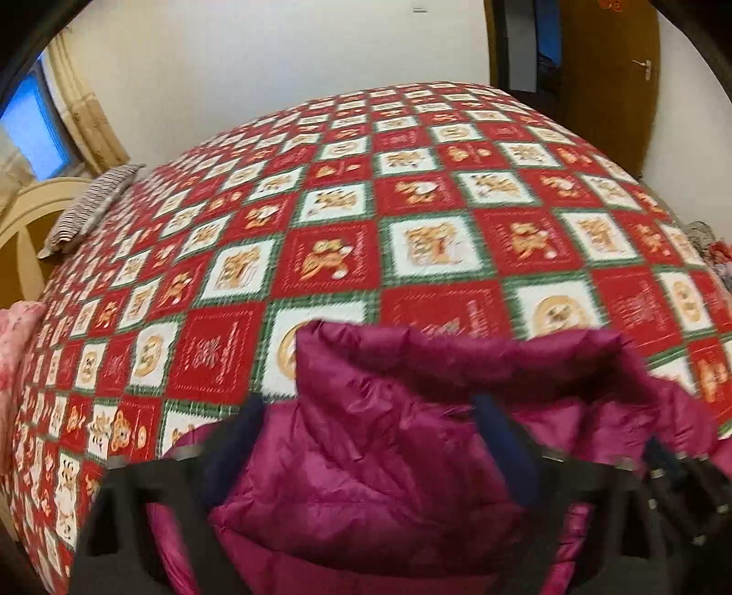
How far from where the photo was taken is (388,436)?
0.414ft

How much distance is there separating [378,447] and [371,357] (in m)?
0.047

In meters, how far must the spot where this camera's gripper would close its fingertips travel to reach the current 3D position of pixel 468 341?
0.055

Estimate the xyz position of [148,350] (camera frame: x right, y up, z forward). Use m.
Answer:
(-0.232, -0.040, 0.230)

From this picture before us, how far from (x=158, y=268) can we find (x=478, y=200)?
428 millimetres

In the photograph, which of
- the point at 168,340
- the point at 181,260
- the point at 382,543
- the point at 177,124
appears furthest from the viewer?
the point at 177,124

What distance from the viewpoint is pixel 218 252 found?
29.6cm

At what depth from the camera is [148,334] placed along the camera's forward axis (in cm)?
24.5

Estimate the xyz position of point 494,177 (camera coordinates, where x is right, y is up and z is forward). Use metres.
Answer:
(0.156, 0.167, 0.294)

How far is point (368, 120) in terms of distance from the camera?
1.629 ft

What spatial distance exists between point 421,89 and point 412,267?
2.525 ft

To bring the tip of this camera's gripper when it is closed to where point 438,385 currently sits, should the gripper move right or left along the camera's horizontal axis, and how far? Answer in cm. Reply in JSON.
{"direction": "right", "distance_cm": 3.8}

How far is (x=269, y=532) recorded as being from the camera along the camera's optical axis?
0.116 m

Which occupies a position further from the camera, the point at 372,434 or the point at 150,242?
the point at 150,242

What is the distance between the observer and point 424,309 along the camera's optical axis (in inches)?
8.07

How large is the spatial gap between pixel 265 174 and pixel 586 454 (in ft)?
1.730

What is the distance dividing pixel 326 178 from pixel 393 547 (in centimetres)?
39.4

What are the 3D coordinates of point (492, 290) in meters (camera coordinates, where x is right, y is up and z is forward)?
(0.096, 0.018, 0.204)

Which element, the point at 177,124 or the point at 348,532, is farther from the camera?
the point at 177,124

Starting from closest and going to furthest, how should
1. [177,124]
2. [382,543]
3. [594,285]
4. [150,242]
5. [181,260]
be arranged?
[382,543] → [594,285] → [181,260] → [150,242] → [177,124]

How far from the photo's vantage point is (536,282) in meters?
0.200

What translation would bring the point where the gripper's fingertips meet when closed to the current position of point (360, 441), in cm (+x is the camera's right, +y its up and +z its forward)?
(-0.4, -3.0, 0.1)

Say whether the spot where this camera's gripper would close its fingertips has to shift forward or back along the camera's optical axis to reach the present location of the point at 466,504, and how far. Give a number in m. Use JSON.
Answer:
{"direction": "back", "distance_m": 0.021}

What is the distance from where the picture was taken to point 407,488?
0.120 m

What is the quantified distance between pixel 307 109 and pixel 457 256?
31.20 inches

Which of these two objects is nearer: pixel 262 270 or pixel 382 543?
pixel 382 543

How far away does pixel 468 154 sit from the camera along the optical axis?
13.27 inches
